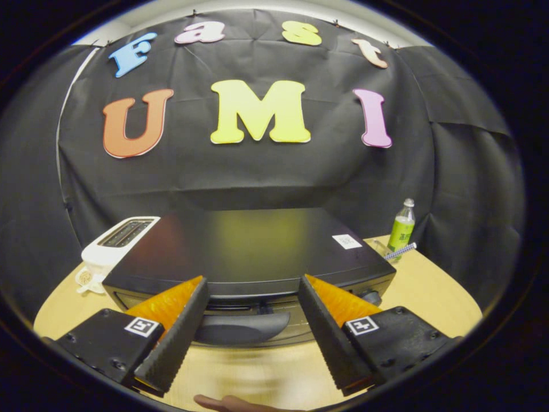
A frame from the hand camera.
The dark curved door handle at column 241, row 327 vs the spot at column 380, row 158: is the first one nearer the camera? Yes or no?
yes
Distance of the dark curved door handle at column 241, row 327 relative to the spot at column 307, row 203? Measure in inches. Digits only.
21.9
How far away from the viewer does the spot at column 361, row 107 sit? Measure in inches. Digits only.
23.3
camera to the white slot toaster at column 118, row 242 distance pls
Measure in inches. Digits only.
9.7
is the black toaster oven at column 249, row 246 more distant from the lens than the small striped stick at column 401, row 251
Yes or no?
no
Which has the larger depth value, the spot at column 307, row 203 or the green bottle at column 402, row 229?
spot at column 307, row 203
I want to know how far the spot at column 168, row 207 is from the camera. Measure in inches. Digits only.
22.0
